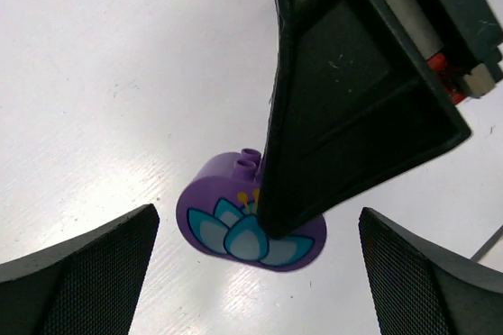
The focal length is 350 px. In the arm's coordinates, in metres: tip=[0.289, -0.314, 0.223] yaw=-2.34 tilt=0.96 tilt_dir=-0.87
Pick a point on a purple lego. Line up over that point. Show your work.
Purple lego: at (216, 208)
Spot straight below the gripper: (256, 212)
Gap right in the picture ≈ -0.017 m
Gap up in the picture ≈ 0.002 m
Picture right, in the arm's axes = (cos(yaw), sin(yaw)) = (cos(-2.34), sin(-2.34)) = (-0.696, -0.718)
Picture up, in the arm's axes = (-sin(yaw), cos(yaw)) = (0.718, -0.696)
Move = gap right · picture right + gap up · picture up = -0.017 · (-0.696, -0.718) + 0.002 · (0.718, -0.696) = (0.013, 0.011) m
New position = tip + move = (0.289, -0.314) + (0.013, 0.011) = (0.302, -0.303) m
Distance to move = √(0.013² + 0.011²) = 0.017 m
Lined up before the move (within 0.02 m)? 0.017 < 0.02, so yes
